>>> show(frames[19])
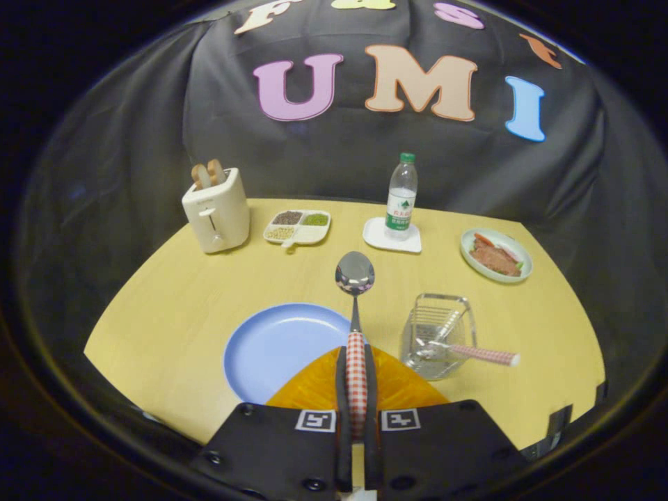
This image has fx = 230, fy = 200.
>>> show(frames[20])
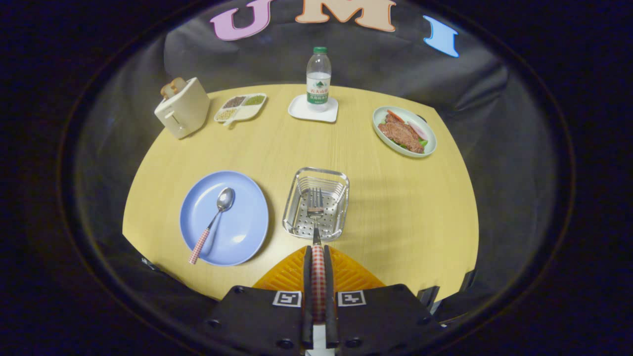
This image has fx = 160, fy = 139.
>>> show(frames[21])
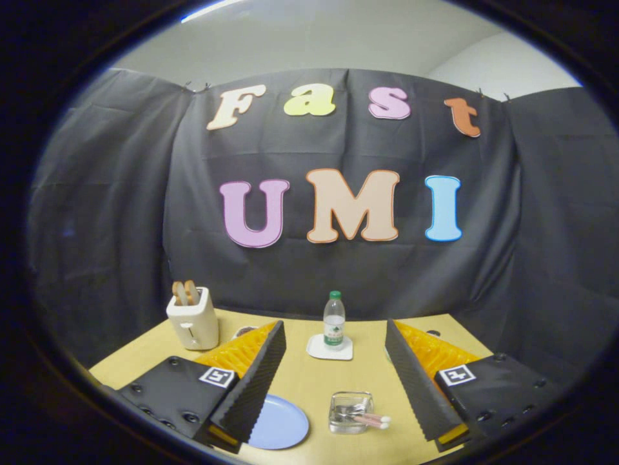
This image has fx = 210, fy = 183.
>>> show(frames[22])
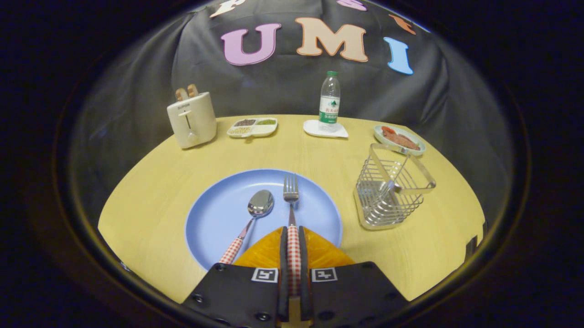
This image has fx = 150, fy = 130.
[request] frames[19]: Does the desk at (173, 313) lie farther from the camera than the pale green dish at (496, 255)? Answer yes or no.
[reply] no
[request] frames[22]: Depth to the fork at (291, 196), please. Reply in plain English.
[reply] The depth is 209 millimetres.
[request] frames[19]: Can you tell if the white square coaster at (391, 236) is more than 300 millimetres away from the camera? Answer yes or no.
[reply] yes
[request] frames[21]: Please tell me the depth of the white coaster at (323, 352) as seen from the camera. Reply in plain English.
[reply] I'd estimate 541 millimetres.
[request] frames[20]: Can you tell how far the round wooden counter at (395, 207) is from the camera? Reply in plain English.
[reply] The round wooden counter at (395, 207) sits about 303 millimetres away.
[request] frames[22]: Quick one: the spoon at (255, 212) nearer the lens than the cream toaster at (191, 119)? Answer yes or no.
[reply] yes
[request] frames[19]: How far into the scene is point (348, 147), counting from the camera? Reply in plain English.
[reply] Its depth is about 684 millimetres.
